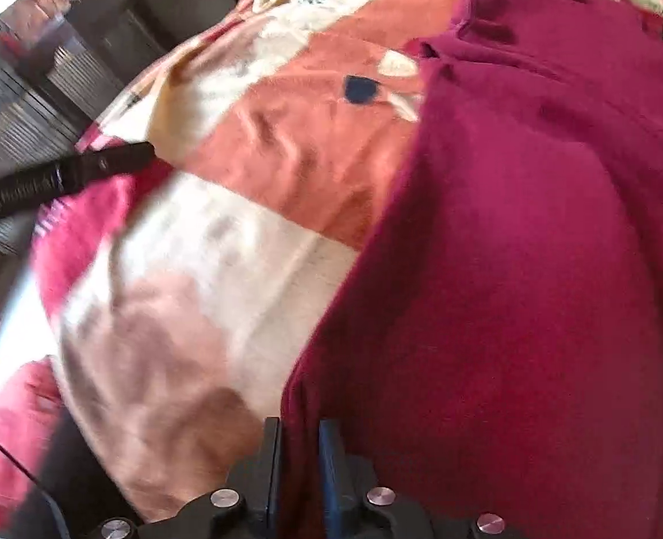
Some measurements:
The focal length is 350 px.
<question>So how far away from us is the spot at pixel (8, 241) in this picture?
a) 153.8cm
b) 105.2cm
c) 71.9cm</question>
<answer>a) 153.8cm</answer>
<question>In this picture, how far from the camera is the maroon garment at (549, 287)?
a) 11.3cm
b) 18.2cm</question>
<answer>a) 11.3cm</answer>
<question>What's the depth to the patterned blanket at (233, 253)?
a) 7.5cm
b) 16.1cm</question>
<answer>b) 16.1cm</answer>
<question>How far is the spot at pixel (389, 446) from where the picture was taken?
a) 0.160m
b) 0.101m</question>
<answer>b) 0.101m</answer>
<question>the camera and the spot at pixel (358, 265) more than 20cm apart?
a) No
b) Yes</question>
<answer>a) No</answer>
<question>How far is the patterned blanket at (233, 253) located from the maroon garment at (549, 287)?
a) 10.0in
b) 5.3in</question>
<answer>b) 5.3in</answer>
